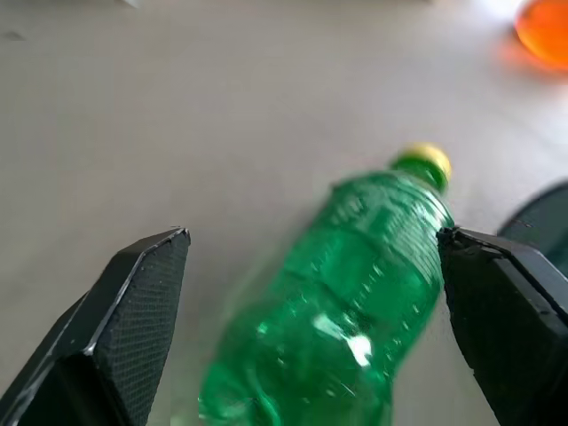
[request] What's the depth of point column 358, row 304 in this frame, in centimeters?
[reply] It's roughly 11.1 centimeters from the lens.
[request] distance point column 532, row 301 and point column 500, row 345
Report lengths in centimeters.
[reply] Straight line: 1.3 centimeters.
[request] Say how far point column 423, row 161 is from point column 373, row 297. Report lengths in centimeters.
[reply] They're about 9.3 centimeters apart.
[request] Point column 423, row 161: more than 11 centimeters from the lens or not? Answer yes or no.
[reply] Yes.
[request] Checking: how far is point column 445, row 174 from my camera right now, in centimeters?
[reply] Somewhere near 17.9 centimeters.
